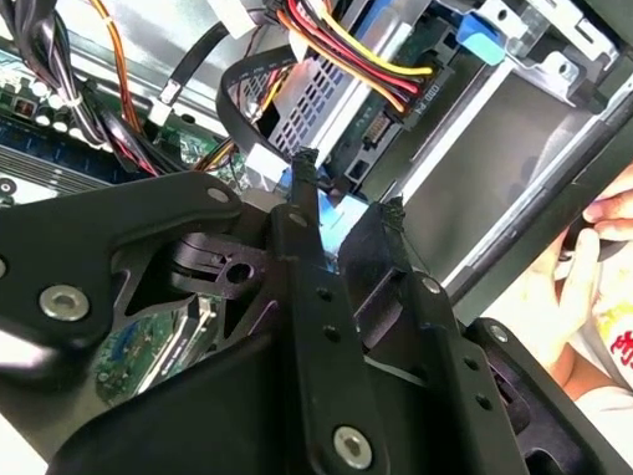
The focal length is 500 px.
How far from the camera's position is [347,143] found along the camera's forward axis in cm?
18.7

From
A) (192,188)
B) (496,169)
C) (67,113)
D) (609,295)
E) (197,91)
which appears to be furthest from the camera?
(609,295)

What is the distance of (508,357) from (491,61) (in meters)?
0.103

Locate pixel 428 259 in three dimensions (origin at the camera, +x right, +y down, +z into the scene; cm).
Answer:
(5.9, 1.2, 26.3)

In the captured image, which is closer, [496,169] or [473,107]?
[473,107]

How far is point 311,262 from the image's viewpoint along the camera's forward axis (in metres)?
0.100

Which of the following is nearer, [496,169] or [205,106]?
[496,169]

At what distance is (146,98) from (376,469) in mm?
282

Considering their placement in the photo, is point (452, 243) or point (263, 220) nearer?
point (263, 220)

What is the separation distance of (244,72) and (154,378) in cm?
23.1

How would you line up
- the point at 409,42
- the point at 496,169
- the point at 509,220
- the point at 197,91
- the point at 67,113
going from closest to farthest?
the point at 409,42 < the point at 509,220 < the point at 496,169 < the point at 67,113 < the point at 197,91

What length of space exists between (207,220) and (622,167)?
172 millimetres

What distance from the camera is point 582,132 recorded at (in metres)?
0.189

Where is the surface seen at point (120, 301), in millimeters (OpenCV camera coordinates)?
(-38, 12, 93)

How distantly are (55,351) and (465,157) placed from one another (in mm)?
236

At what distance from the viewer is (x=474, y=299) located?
220 millimetres

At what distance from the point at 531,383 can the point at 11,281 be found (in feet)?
0.328

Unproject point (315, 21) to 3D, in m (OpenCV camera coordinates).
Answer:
(0.000, -0.070, 0.159)

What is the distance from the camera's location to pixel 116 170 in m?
0.285

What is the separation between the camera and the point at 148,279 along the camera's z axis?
4.03 inches

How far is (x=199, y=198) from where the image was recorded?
0.103 metres

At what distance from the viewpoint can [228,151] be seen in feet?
0.863

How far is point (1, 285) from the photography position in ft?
0.208
